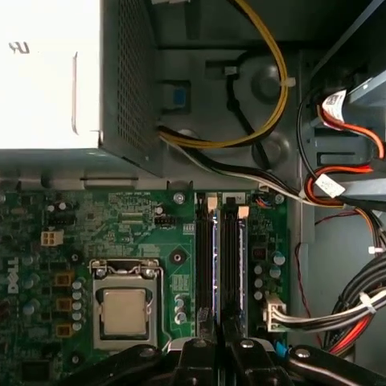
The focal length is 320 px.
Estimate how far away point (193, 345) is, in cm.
10.2
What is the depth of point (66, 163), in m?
0.14
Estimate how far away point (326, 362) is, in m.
0.09
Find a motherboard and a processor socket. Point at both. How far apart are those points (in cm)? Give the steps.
Motherboard: pixel (31, 242), depth ≈ 23.3 cm
Processor socket: pixel (124, 312), depth ≈ 22.6 cm
Difference across the image ≈ 8.5 cm
Depth difference = 23.3 - 22.6 = 0.7 cm
Distance = sqrt(difference across the image^2 + depth difference^2) = sqrt(8.5^2 + 0.7^2) = 8.5 cm
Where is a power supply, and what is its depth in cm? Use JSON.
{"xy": [23, 72], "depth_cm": 9.1}
